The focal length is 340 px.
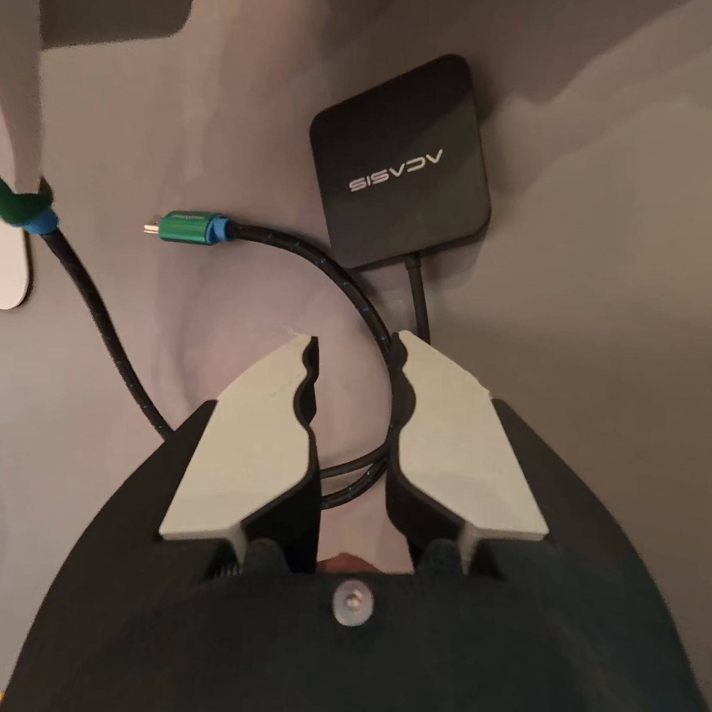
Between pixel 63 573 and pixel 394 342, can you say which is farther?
pixel 394 342

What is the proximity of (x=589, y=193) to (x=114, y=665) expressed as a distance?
0.169 m

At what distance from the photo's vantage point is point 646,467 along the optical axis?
132 mm

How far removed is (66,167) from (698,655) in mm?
383

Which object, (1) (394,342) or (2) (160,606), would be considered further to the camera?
(1) (394,342)

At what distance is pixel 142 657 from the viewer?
0.140ft

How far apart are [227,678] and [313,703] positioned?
0.011 metres

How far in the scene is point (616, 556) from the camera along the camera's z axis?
0.057 metres

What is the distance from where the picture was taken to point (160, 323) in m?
0.194

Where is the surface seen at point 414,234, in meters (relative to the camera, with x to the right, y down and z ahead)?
(0.022, -0.046, 0.132)

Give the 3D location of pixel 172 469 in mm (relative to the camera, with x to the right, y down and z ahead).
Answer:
(-39, 24, 73)

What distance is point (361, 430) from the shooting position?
167 mm

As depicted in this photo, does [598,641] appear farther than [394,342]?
No

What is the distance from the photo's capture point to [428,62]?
0.123 m

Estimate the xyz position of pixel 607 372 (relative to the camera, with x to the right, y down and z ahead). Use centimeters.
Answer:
(9.6, 0.7, 13.0)

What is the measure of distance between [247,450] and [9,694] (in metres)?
0.045

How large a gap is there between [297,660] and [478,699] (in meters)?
0.022

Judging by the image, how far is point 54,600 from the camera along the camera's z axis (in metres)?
0.052

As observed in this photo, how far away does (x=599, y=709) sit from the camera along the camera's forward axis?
39mm

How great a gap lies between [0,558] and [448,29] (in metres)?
0.491

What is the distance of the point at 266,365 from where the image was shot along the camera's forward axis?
0.106 m
